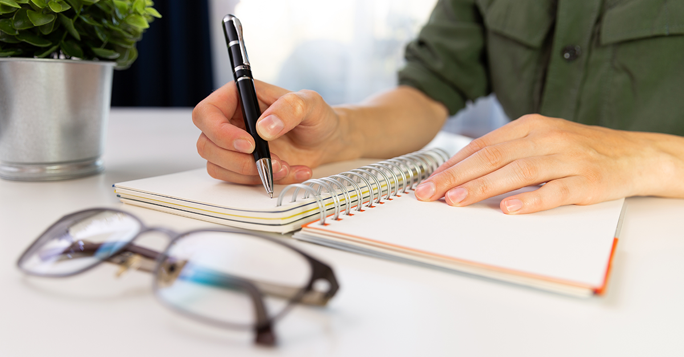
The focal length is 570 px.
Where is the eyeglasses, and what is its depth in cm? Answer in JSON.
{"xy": [189, 269], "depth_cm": 22.5}
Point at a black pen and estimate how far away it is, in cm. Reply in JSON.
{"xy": [247, 98], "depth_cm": 38.0}
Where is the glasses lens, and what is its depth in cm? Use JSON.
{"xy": [230, 278], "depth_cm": 22.3}
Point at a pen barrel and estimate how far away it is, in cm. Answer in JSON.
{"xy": [252, 115], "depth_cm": 37.4}
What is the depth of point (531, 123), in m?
0.403
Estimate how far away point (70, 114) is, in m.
0.417
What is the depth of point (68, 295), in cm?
23.4
